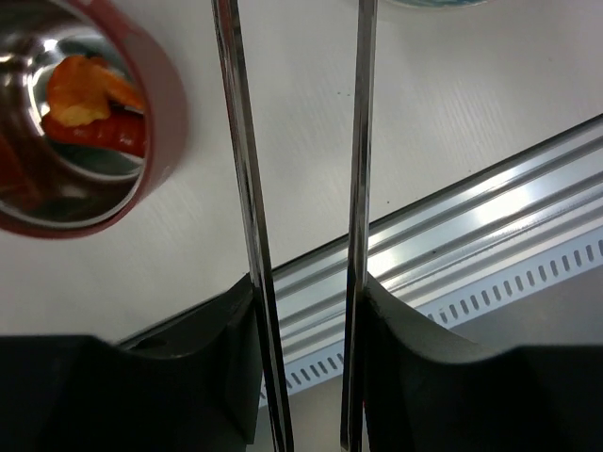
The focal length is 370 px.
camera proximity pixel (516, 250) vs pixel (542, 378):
Pixel (542, 378).
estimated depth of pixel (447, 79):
11.1 inches.
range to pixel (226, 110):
11.4 inches.
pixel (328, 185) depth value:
12.3 inches.
